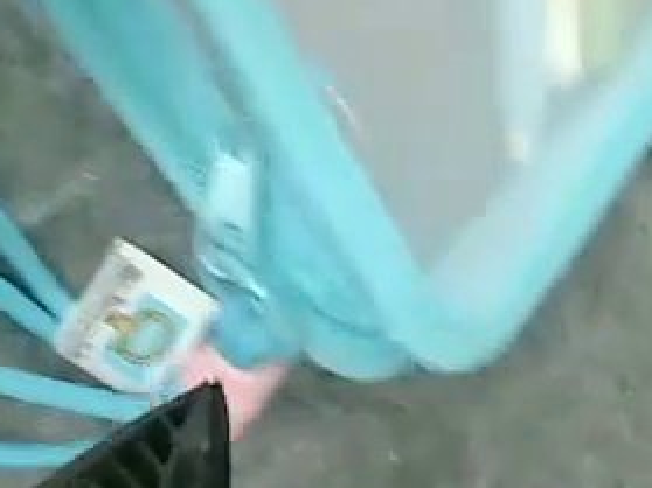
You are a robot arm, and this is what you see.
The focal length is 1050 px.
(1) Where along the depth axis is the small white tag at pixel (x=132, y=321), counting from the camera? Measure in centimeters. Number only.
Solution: 23.9
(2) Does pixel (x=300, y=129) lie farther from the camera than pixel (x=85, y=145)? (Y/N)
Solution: N
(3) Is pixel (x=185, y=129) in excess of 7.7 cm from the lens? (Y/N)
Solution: Y
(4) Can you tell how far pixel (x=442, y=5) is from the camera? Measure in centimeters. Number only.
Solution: 24.7
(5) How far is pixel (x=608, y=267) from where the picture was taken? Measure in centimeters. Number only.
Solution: 27.5
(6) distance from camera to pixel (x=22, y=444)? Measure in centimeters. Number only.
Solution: 23.0
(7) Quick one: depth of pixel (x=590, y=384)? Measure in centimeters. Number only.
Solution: 27.1
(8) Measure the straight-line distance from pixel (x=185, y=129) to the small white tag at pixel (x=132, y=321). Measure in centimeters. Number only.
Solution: 6.9
